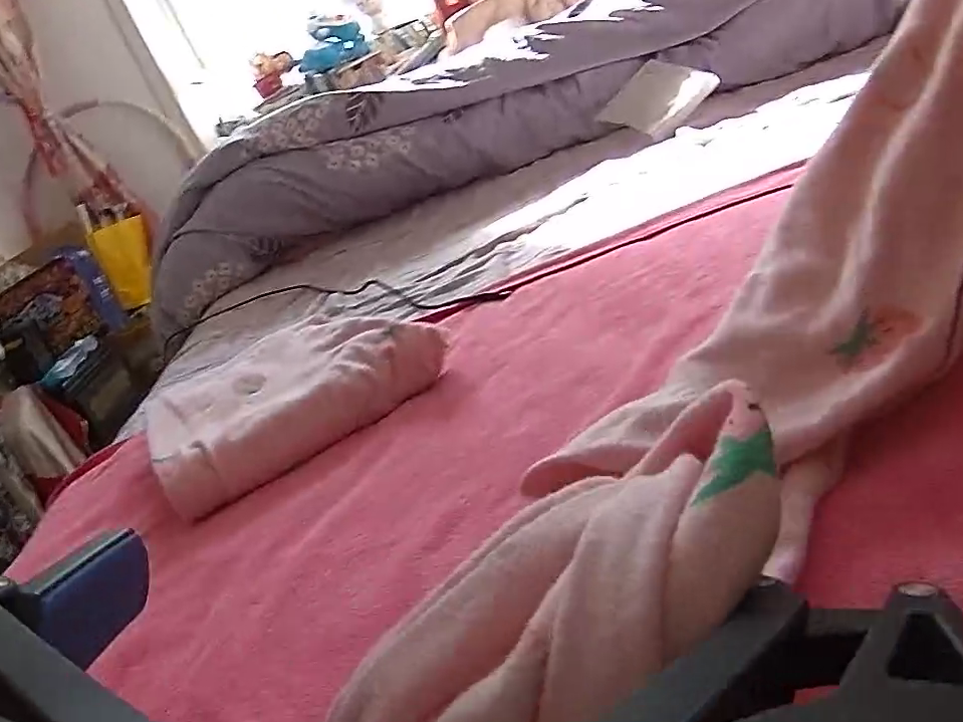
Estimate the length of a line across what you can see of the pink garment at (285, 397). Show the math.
True size ≈ 21.1 cm
Edges: (154, 468), (424, 323)
Size in pixels = √((424 − 154)² + (468 − 323)²) = 306 px
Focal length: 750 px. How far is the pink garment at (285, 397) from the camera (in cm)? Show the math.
Distance from the camera = focal length × true size / size in pixels = 750 × 21.1 / 306 = 51.7 cm
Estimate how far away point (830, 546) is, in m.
0.21
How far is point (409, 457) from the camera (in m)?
0.43
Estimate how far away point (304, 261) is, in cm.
116.7
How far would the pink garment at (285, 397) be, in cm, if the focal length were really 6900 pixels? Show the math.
Distance from the camera = focal length × true size / size in pixels = 6900 × 21.1 / 306 = 475.8 cm
